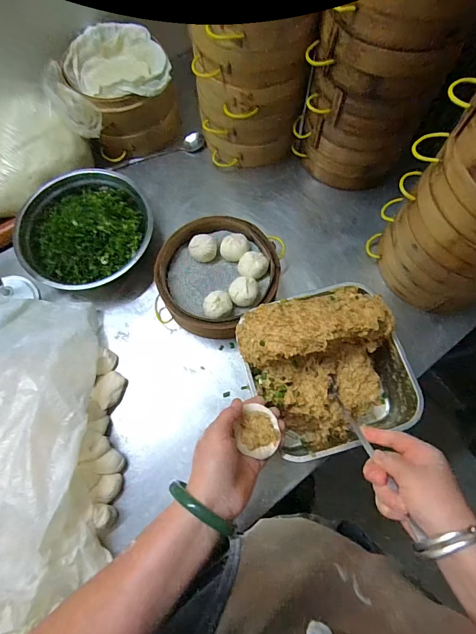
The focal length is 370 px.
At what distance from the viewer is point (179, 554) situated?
0.308 m

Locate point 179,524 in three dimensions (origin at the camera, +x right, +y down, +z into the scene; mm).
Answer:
(-51, 180, 316)

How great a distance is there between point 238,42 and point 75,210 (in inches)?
12.77

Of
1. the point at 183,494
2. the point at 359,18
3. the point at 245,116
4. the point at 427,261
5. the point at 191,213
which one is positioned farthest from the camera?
the point at 191,213

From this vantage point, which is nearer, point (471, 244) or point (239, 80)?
point (471, 244)

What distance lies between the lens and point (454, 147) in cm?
37.2

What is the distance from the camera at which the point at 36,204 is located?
1.846 feet

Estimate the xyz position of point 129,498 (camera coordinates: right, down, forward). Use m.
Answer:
(-0.145, 0.242, 0.488)

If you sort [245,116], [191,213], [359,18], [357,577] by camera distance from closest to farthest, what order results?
[357,577] → [359,18] → [245,116] → [191,213]

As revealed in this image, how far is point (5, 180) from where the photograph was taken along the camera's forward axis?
563 mm

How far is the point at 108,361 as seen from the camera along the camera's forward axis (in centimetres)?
53.5

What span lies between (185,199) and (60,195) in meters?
0.196

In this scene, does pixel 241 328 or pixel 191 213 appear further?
pixel 191 213

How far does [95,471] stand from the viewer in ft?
1.535

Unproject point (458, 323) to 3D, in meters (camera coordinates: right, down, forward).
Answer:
(0.324, 0.009, 0.537)

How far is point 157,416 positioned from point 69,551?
0.694 ft

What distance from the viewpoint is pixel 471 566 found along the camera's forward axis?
0.288m

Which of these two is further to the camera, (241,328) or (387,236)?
(387,236)

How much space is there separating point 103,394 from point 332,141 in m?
0.501

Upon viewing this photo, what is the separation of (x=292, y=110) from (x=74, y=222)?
37.5 cm

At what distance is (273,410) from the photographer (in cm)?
42.0

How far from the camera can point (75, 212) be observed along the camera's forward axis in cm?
56.0

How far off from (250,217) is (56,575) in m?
0.554
